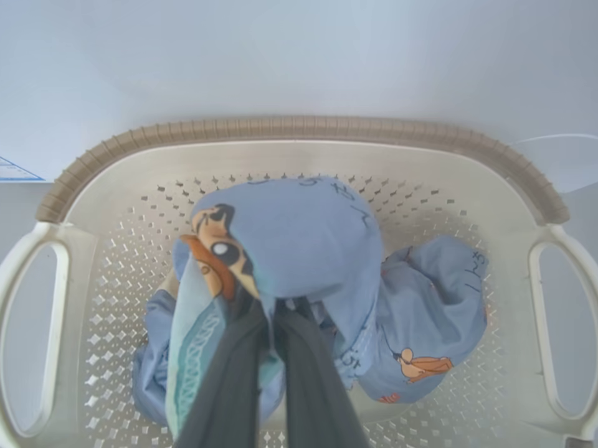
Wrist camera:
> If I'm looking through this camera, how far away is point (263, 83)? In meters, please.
0.134 m
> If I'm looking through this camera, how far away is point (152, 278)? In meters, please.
0.230 m
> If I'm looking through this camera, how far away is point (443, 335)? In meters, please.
0.175 m
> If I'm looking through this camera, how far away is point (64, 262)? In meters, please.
0.154 m
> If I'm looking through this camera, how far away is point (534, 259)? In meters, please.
0.172 m
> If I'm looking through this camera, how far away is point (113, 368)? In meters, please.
0.186 m
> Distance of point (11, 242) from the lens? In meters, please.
0.266 m
